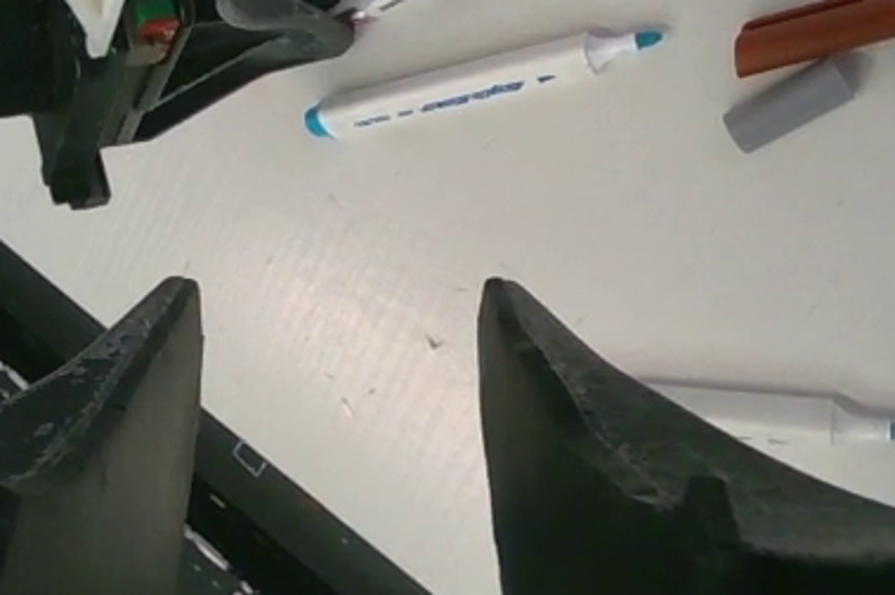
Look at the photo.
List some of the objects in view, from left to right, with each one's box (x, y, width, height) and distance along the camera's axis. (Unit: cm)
blue marker: [305, 31, 359, 108], 29.1 cm
gray marker cap: [723, 59, 132, 94], 26.4 cm

